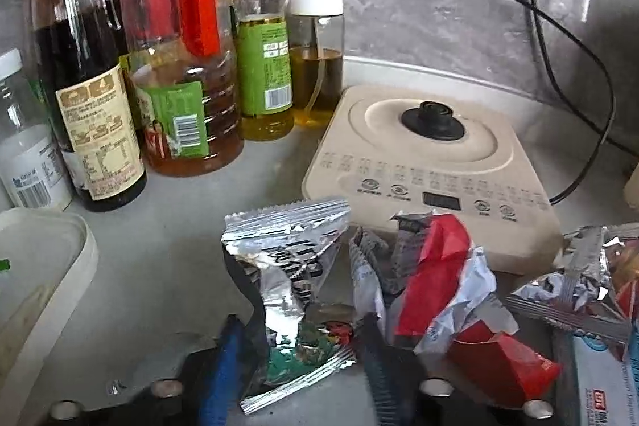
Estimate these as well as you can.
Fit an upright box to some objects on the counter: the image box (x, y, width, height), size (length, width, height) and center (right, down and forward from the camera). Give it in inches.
1. crumpled red wrapper: [395, 215, 76, 122]; [1.5, 0.7, 2.5]; [1.7, 1.5, 5.4] in

